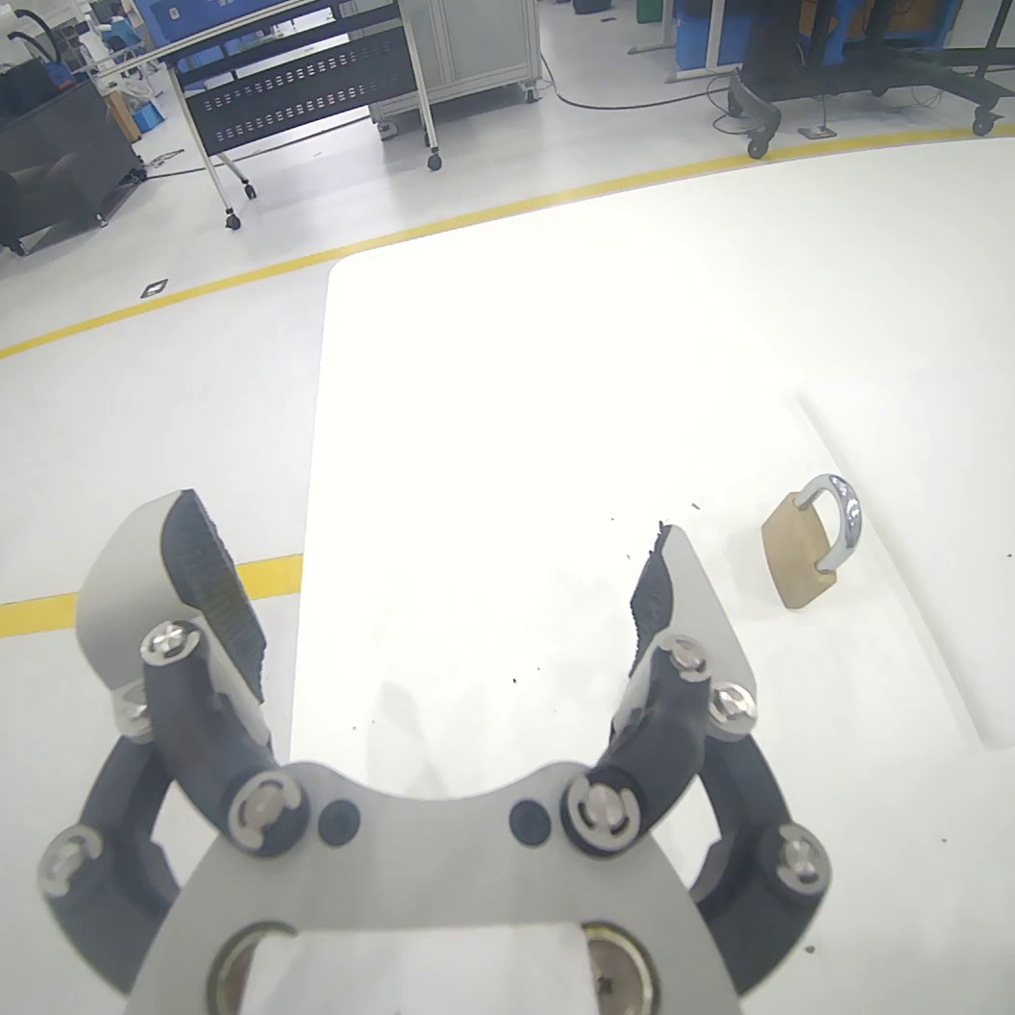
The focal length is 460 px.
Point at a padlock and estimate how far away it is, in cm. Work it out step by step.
Position in the image: (800, 560)
Edge pixels: (769, 568), (860, 507)
Span in the image = sqrt((860 - 769)^2 + (568 - 507)^2) = 110 px
Physical span: about 4.9 cm
Depth = focal length * physical span / span in the image = 460 * 4.9 / 110 = 20.5 cm
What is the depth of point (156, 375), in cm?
170.4
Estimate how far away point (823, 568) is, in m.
0.197
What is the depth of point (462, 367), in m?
0.346
